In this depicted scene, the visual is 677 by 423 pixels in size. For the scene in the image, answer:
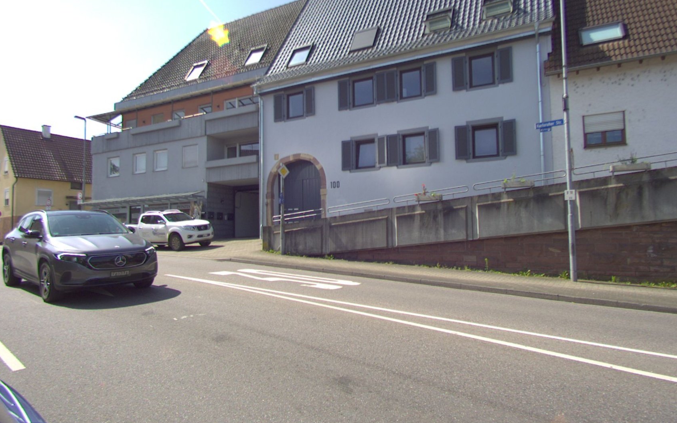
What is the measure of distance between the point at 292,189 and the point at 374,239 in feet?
27.2

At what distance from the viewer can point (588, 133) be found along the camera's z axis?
46.0ft

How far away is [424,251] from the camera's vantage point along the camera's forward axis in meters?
12.4

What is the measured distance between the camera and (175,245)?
17.8 meters

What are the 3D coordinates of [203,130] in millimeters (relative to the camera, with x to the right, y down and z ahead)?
(-7622, -4469, 22550)

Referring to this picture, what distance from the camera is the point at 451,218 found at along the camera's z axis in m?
11.8

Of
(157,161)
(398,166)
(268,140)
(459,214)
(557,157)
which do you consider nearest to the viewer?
(459,214)

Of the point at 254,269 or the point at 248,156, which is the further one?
the point at 248,156

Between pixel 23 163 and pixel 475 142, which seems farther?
pixel 23 163

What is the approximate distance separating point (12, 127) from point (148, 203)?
22492 mm

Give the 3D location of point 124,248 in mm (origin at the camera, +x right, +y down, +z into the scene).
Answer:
(-4147, 694, 7739)

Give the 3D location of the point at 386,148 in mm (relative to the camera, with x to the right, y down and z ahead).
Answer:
(2090, -2646, 17272)

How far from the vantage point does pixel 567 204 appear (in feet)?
34.0

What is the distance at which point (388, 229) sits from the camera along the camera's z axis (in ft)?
42.2

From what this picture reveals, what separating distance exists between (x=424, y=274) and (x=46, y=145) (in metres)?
40.0

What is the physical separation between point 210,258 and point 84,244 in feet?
25.2

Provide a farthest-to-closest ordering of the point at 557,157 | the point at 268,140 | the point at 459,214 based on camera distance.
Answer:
the point at 268,140
the point at 557,157
the point at 459,214

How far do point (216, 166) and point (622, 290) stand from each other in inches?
741

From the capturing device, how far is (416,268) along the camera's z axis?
1212 centimetres

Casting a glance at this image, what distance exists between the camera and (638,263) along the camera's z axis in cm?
976

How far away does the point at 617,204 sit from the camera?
988 centimetres

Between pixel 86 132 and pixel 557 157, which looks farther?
pixel 86 132

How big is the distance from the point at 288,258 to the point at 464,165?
7.72 meters
